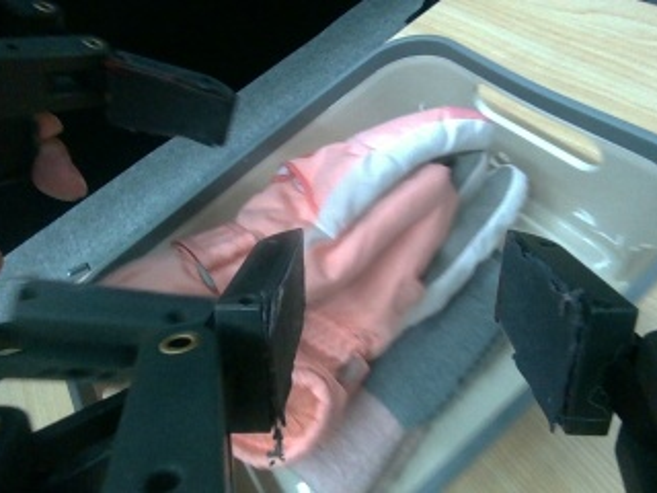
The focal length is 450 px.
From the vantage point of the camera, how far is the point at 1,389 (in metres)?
0.34

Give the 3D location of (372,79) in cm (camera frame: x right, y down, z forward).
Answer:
(2.8, -10.3, 27.4)

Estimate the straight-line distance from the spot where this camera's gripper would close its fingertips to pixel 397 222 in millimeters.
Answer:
85

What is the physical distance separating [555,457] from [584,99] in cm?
23.9

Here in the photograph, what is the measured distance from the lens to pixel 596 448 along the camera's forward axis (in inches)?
7.96

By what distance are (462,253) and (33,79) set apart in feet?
0.61

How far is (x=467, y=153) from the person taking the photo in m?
0.23

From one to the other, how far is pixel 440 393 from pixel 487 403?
0.099ft

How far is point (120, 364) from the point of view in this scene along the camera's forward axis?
80 millimetres

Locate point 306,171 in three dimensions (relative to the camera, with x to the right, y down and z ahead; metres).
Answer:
(-0.009, -0.033, 0.200)

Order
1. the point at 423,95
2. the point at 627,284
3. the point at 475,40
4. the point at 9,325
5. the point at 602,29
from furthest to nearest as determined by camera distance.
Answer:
the point at 475,40
the point at 602,29
the point at 423,95
the point at 627,284
the point at 9,325

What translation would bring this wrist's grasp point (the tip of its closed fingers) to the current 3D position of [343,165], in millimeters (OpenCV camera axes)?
(-10, -41, 79)

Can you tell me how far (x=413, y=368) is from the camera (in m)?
0.22

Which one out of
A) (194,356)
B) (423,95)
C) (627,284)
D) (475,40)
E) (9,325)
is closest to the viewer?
(194,356)

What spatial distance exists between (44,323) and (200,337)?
0.03 m

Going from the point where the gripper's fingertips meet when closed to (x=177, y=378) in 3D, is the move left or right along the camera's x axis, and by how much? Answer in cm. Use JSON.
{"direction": "left", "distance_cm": 3.7}

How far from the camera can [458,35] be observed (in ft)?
1.25

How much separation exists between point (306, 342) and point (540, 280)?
0.417ft

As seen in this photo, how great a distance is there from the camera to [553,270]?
0.08 meters

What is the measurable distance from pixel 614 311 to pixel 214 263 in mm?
124

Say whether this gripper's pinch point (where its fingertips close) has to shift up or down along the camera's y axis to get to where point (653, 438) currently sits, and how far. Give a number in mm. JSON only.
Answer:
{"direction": "down", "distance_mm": 22}

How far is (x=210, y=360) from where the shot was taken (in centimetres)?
6.6

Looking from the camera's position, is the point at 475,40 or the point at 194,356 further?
the point at 475,40

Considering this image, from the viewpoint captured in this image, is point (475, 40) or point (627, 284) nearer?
point (627, 284)

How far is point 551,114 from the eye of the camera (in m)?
0.21

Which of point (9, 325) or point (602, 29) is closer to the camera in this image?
point (9, 325)

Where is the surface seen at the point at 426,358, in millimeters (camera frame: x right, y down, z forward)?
(49, 55, 218)
